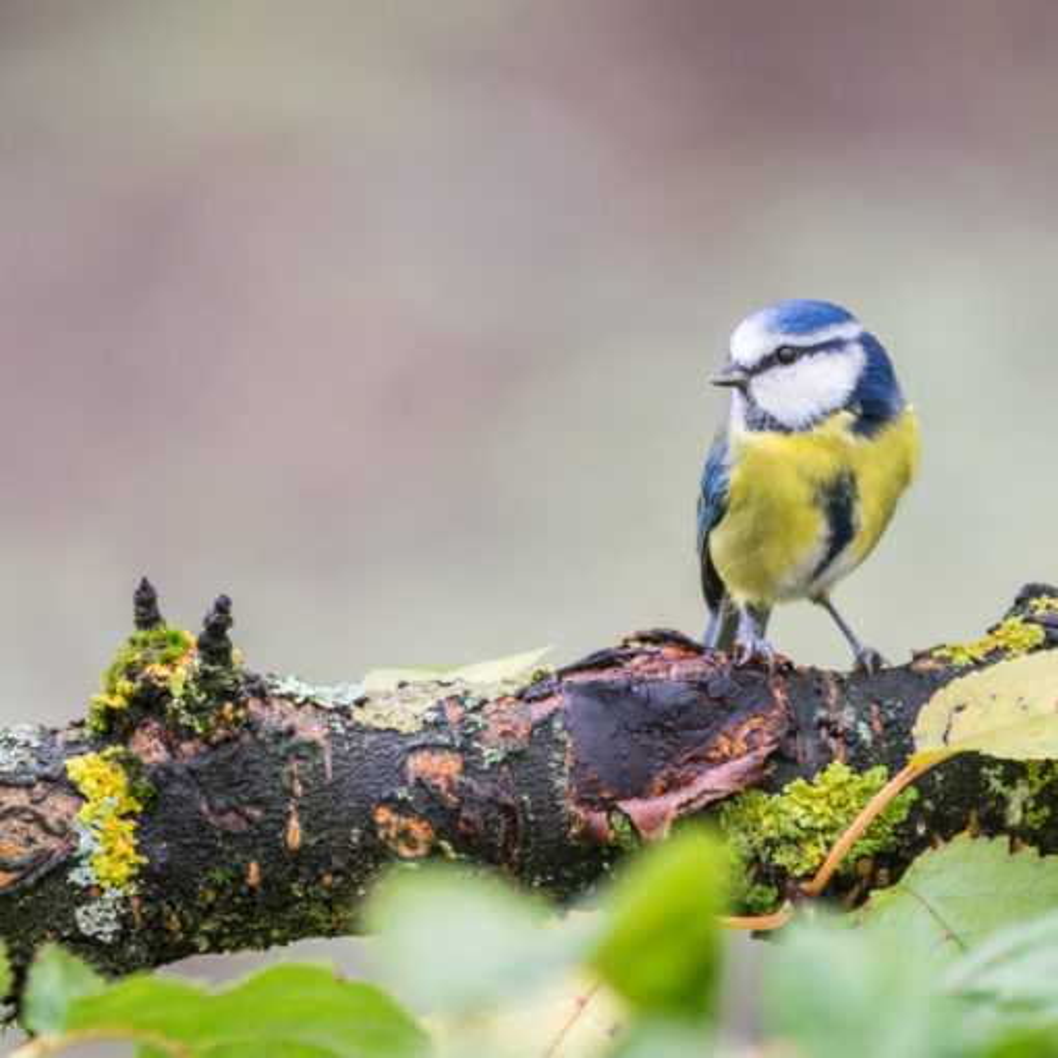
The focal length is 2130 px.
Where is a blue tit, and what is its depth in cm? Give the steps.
Pixel: (797, 471)
Opposite edges: (760, 658), (834, 305)
Span in the image = sqrt((834 - 760)^2 + (658 - 305)^2) = 361 px
Actual span ≈ 7.0 cm
Depth = focal length * actual span / span in the image = 2130 * 7.0 / 361 = 41.3 cm
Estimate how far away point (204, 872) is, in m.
0.260
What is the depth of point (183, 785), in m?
0.263
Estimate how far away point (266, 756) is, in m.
0.267
